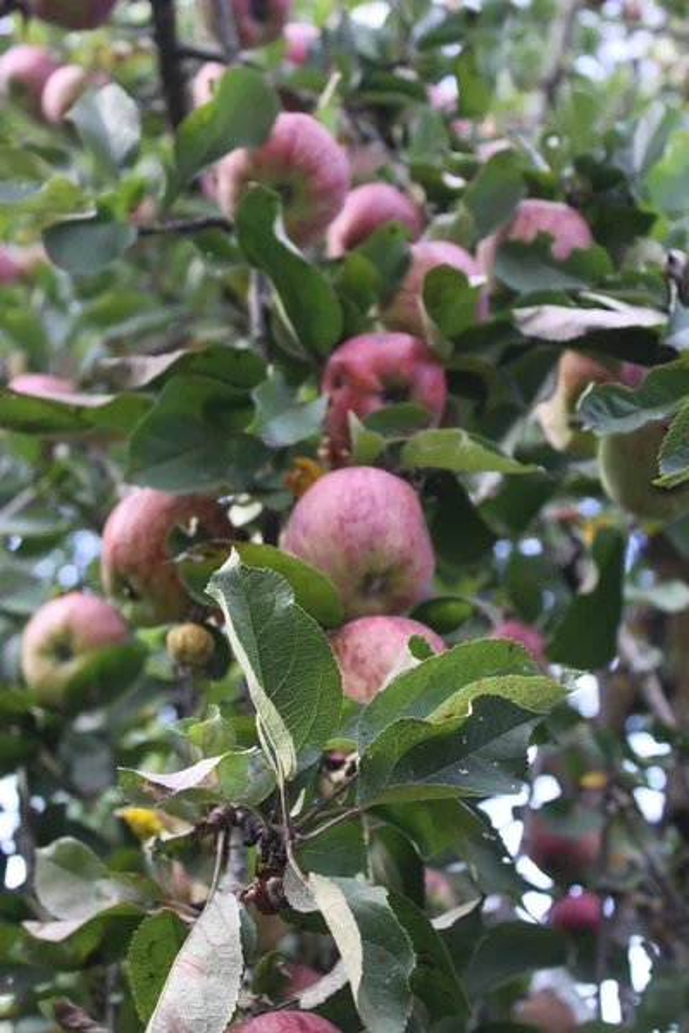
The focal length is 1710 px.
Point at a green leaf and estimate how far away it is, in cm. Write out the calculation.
Position in the image: (279, 663)
Edge pixels: (236, 553), (314, 756)
Apparent size = √((314 − 236)² + (756 − 553)²) = 217 px
Real size ≈ 7.8 cm
Distance from the camera = focal length × real size / apparent size = 1710 × 7.8 / 217 = 61.5 cm
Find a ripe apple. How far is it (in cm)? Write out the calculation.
Position in the image: (364, 539)
Edge pixels: (316, 481), (417, 601)
Apparent size = √((417 − 316)² + (601 − 481)²) = 157 px
Real size ≈ 7.0 cm
Distance from the camera = focal length × real size / apparent size = 1710 × 7.0 / 157 = 76.2 cm
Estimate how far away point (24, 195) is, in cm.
88.3
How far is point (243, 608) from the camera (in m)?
0.61
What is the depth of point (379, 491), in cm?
76.4
